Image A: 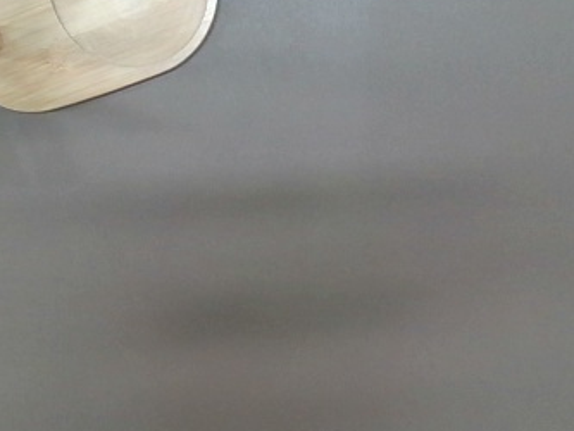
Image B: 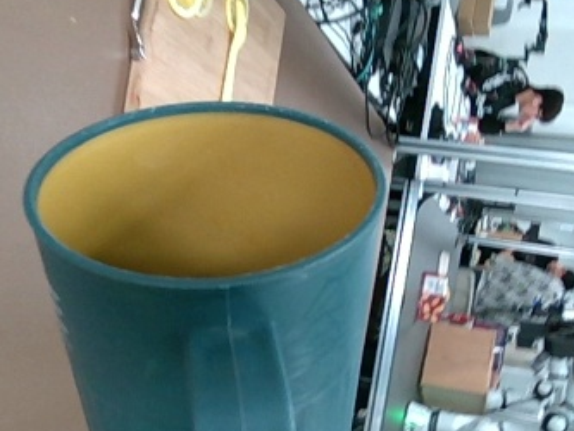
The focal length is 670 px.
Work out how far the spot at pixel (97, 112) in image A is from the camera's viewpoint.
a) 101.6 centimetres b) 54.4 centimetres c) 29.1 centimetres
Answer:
b
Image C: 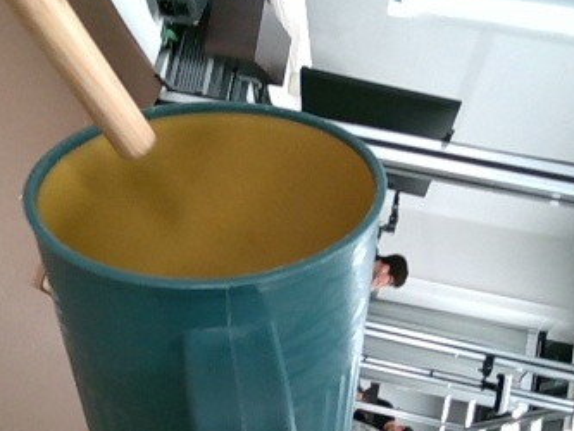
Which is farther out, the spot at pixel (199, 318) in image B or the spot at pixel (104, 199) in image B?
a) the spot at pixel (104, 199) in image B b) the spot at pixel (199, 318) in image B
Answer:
a
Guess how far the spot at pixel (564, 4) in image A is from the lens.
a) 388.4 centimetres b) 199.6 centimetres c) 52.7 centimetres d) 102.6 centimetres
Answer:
c
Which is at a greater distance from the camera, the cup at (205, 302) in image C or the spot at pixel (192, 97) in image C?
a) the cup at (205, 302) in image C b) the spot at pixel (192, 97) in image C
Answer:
b
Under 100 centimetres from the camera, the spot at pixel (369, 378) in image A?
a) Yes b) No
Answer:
a
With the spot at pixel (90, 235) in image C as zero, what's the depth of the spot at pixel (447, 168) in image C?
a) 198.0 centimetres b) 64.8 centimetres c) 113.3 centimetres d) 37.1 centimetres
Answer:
b
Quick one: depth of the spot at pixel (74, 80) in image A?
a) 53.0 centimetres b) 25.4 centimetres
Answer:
a
